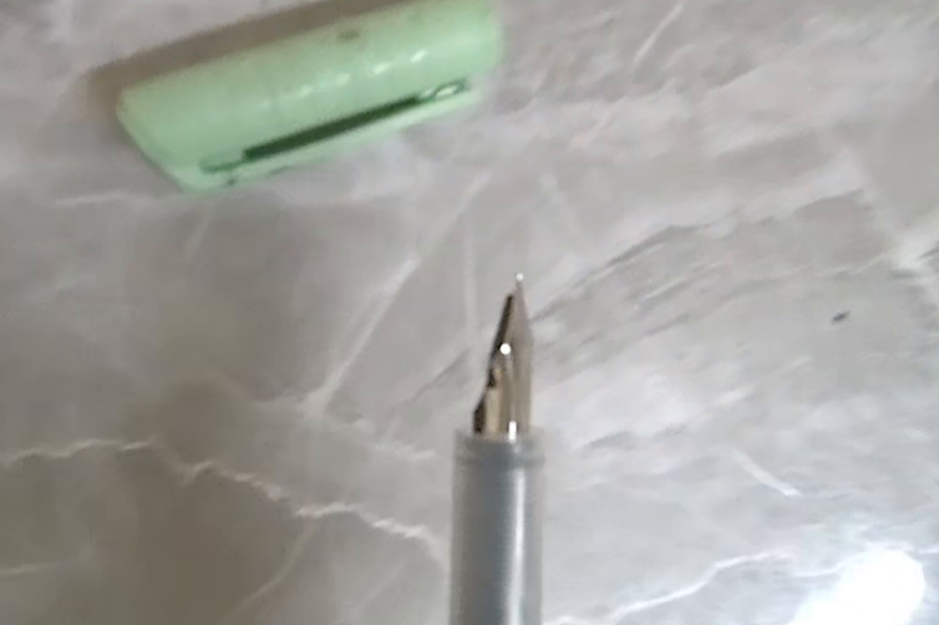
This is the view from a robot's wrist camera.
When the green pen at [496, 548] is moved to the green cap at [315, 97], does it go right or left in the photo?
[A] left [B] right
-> A
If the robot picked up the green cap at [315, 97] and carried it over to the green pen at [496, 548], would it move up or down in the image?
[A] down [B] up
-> A
